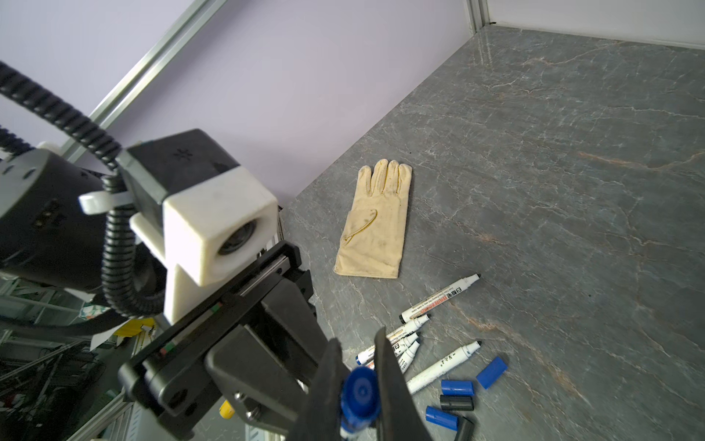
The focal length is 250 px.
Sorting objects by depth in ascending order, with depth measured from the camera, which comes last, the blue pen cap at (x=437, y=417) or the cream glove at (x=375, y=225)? the cream glove
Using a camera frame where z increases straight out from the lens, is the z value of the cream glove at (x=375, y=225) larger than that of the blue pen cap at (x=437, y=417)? yes
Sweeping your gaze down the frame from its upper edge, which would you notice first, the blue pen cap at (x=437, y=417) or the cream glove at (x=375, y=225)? the cream glove
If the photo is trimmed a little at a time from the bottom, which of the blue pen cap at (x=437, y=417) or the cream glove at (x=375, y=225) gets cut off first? the blue pen cap
